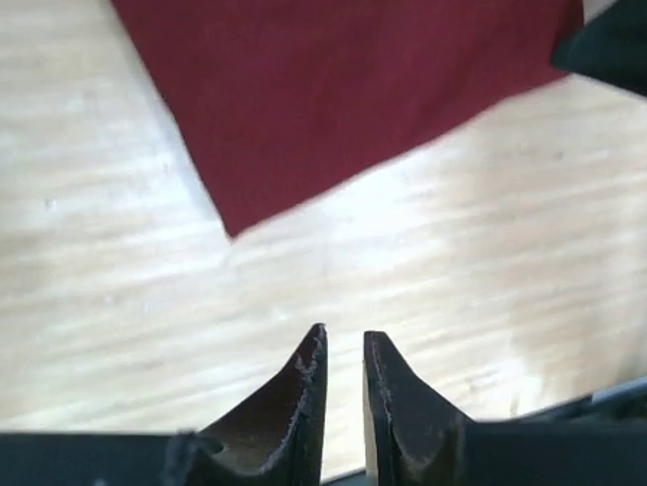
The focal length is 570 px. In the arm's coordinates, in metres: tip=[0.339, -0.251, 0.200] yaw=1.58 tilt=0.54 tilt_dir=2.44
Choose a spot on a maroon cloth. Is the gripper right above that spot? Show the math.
Maroon cloth: pixel (312, 45)
Spot straight below the gripper: (227, 154)
Gap right in the picture ~ 0.047 m
Gap up in the picture ~ 0.052 m
Picture right, in the arm's axes = (cos(yaw), sin(yaw)) = (cos(1.58), sin(1.58)) = (-0.009, 1.000)
Picture up, in the arm's axes = (-sin(yaw), cos(yaw)) = (-1.000, -0.009)
Move = gap right * picture right + gap up * picture up = 0.047 * (-0.009, 1.000) + 0.052 * (-1.000, -0.009) = (-0.052, 0.047) m
New position = tip + move = (0.339, -0.251) + (-0.052, 0.047) = (0.287, -0.204) m
Length of the move = sqrt((-0.052)**2 + 0.047**2) = 0.070 m
Lined up (within 0.02 m)? 0.070 >= 0.02, so no
